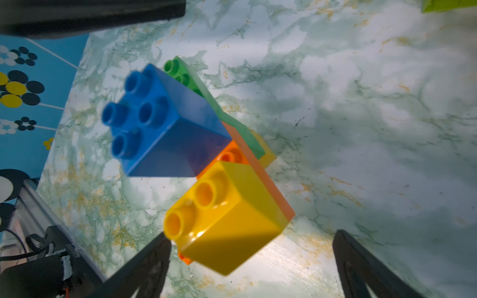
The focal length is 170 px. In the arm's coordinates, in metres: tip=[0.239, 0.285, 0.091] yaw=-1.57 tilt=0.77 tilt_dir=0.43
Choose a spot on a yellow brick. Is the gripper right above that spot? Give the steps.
Yellow brick: at (227, 217)
Spot straight below the gripper: (248, 240)
Gap right in the picture ≈ 0.010 m (as if seen from straight overhead; perspective puts the point's pixel left of the landing spot)
Gap up in the picture ≈ 0.019 m
Picture right, in the arm's axes = (cos(yaw), sin(yaw)) = (cos(-1.57), sin(-1.57)) = (0.001, -1.000)
Picture up, in the arm's axes = (-sin(yaw), cos(yaw)) = (1.000, 0.001)
Move = gap right · picture right + gap up · picture up = 0.010 · (0.001, -1.000) + 0.019 · (1.000, 0.001) = (0.019, -0.010) m
Target = tip + move = (0.239, 0.285) + (0.019, -0.010) = (0.258, 0.275) m
Length of the move = √(0.019² + (-0.010)²) = 0.021 m
Lined up (within 0.02 m)? 0.021 ≥ 0.02, so no
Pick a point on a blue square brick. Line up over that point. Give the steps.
Blue square brick: at (165, 129)
Spot straight below the gripper: (248, 240)
Gap right in the picture ≈ -0.007 m
Gap up in the picture ≈ 0.046 m
Picture right, in the arm's axes = (cos(yaw), sin(yaw)) = (cos(-1.57), sin(-1.57)) = (0.001, -1.000)
Picture up, in the arm's axes = (-sin(yaw), cos(yaw)) = (1.000, 0.001)
Move = gap right · picture right + gap up · picture up = -0.007 · (0.001, -1.000) + 0.046 · (1.000, 0.001) = (0.046, 0.007) m
Target = tip + move = (0.239, 0.285) + (0.046, 0.007) = (0.285, 0.292) m
Length of the move = √(0.046² + 0.007²) = 0.047 m
Lined up before moving (within 0.02 m)? 0.047 ≥ 0.02, so no
